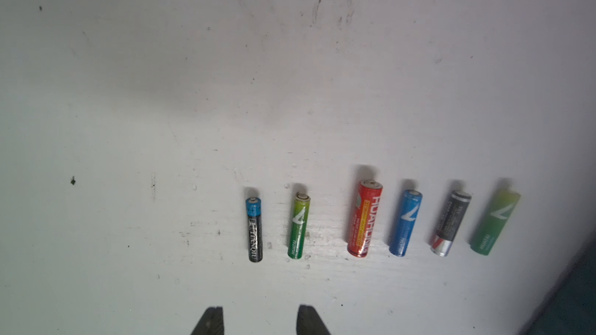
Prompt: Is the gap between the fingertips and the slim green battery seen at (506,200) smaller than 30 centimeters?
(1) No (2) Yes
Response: (2)

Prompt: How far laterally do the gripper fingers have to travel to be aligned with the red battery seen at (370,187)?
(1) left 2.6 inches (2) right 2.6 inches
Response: (2)

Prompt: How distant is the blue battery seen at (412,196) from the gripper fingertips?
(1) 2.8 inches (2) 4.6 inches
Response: (2)

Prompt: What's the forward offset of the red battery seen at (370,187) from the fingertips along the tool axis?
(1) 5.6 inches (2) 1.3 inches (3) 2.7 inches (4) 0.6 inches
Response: (3)

